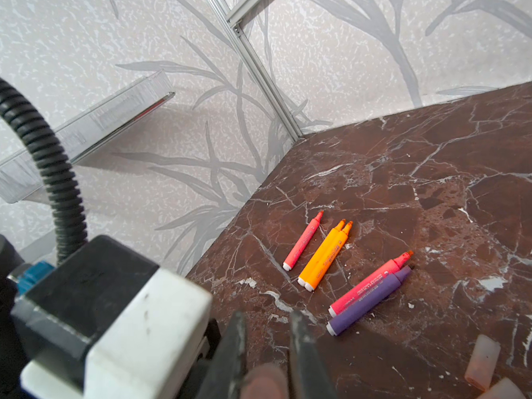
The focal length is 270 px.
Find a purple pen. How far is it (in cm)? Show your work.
Position in the image: (388, 285)
Endpoints: (329, 331), (410, 268)
Span in pixels = √((410 - 329)² + (331 - 268)²) = 103 px
Real span ≈ 11.7 cm
Distance = focal length × real span / span in pixels = 270 × 11.7 / 103 = 30.7 cm
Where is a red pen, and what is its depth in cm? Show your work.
Position in the image: (314, 224)
Endpoints: (285, 269), (322, 211)
Span in pixels = √((322 - 285)² + (269 - 211)²) = 69 px
Real span ≈ 12.2 cm
Distance = focal length × real span / span in pixels = 270 × 12.2 / 69 = 47.7 cm
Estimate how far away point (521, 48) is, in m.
0.453
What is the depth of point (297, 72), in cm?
77.5
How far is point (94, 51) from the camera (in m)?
0.605
